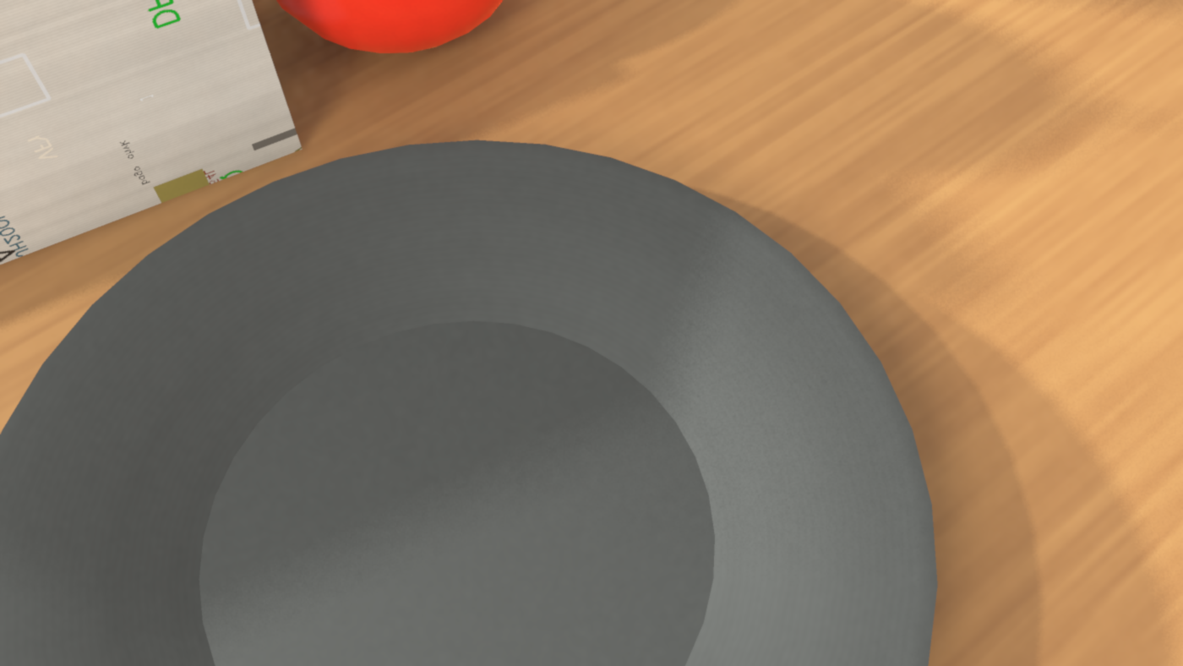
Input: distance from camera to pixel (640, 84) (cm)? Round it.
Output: Around 29cm
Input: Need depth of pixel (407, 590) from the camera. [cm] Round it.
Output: Around 22cm
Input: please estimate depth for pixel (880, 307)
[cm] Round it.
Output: Around 25cm
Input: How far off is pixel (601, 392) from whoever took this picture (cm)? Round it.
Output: Around 24cm
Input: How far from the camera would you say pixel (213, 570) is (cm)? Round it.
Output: Around 22cm
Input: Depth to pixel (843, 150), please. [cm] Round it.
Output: Around 28cm
